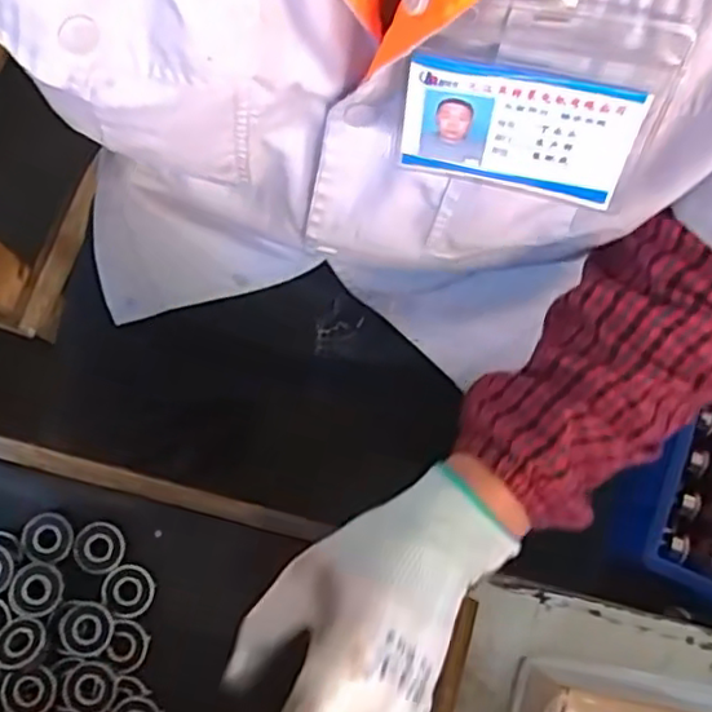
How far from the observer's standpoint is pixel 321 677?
0.349 m

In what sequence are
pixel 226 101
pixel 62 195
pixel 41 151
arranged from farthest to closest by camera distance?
pixel 62 195 → pixel 41 151 → pixel 226 101

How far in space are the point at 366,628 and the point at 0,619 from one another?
0.808ft

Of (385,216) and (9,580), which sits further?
(9,580)

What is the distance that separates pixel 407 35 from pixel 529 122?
2.42 inches

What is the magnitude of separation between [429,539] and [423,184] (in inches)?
6.68

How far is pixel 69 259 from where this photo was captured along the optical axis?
1147 mm

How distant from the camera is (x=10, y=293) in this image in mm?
1080

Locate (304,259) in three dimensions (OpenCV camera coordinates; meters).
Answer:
(-0.035, -0.065, 0.520)

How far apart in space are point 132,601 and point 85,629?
3.1cm

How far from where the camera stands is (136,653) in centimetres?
46.3

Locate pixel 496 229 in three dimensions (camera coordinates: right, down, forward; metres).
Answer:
(0.070, -0.063, 0.384)

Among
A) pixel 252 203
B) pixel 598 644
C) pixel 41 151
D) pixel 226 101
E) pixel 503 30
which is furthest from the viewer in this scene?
pixel 41 151

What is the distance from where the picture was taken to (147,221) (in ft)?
1.804

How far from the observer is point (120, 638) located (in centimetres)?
46.6

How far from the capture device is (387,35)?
0.882ft

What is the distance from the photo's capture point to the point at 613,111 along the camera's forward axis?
0.910 ft

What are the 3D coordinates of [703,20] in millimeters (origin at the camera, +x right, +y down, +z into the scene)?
(110, -106, 246)

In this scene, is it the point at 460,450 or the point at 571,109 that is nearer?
the point at 571,109

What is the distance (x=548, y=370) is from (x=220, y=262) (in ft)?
0.842

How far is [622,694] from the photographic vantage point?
0.397 meters

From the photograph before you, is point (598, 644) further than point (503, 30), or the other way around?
point (598, 644)

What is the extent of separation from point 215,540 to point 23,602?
13.4cm
